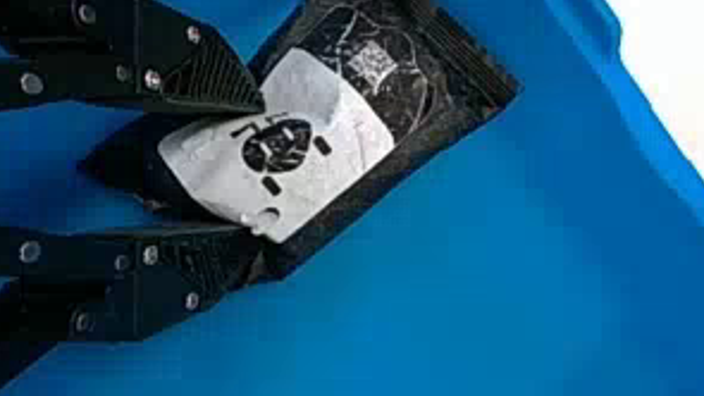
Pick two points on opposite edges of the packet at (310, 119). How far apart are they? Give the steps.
Actual size ≈ 11.7 cm
Edges: (197, 215), (441, 10)
Size in pixels = sqrt((441 - 197)^2 + (215 - 10)^2) = 319 px
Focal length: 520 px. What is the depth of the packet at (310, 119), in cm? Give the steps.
Depth = focal length * actual size / size in pixels = 520 * 11.7 / 319 = 19.1 cm
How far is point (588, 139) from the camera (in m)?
0.211
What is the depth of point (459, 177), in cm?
23.2
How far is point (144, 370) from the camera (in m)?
0.176
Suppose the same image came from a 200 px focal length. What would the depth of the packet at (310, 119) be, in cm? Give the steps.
Depth = focal length * actual size / size in pixels = 200 * 11.7 / 319 = 7.3 cm
